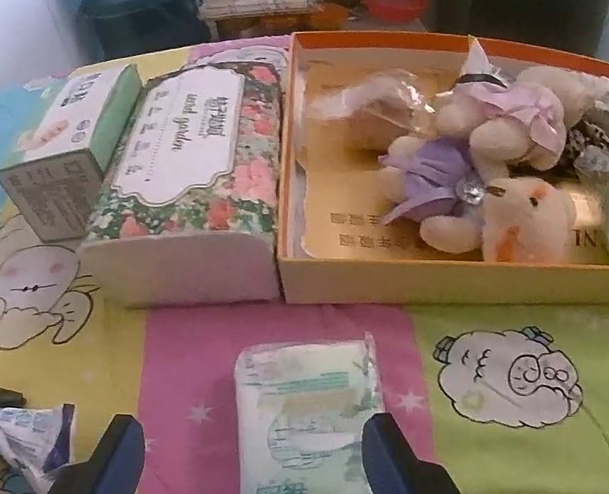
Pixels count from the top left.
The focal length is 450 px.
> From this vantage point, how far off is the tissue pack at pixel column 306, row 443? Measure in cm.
About 15.0 centimeters
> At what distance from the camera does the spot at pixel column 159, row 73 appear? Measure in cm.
About 37.3 centimeters
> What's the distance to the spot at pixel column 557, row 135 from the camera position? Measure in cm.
About 21.0 centimeters
